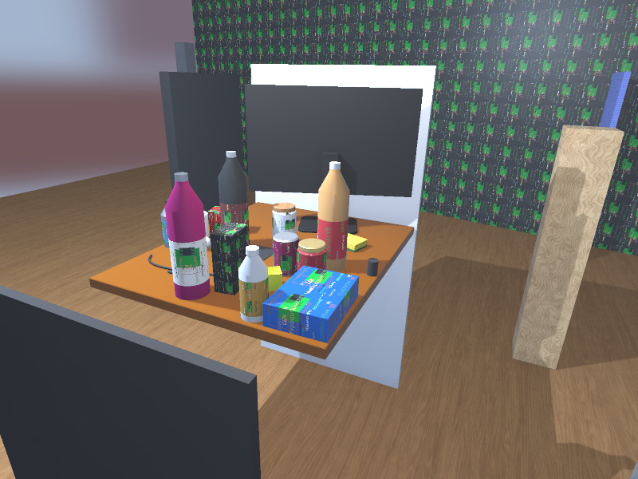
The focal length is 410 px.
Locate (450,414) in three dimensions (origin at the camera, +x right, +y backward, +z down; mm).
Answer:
(555, -1718, 740)

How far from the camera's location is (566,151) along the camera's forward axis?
5.529 feet

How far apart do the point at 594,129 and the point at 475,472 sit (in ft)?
4.58

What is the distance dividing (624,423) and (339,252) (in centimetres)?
151.2

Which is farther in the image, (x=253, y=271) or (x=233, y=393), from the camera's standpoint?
(x=253, y=271)

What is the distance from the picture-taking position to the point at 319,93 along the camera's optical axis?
1384 millimetres

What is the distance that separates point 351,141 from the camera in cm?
143.5

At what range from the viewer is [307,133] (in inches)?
56.49

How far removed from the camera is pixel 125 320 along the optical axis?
91.36 inches

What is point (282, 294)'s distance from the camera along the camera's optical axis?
3.071 ft

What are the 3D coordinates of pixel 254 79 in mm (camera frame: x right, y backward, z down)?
(-261, -1651, -650)

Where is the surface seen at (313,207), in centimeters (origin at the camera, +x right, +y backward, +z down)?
(-2.2, -172.9, -13.8)

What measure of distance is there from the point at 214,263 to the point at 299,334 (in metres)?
0.30

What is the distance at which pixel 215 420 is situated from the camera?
0.60m

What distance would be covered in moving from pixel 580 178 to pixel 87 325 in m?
1.84

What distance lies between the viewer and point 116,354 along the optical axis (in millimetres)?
654

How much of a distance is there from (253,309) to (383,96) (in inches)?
34.22

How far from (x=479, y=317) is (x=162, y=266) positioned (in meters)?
1.94

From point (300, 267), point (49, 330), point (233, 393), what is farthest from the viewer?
point (300, 267)

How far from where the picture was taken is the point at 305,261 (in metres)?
1.10

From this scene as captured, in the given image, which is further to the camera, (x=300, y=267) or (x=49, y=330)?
(x=300, y=267)

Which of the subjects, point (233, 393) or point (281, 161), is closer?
point (233, 393)

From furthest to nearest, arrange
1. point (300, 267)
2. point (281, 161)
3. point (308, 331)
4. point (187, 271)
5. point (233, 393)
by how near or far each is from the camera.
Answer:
point (281, 161), point (300, 267), point (187, 271), point (308, 331), point (233, 393)
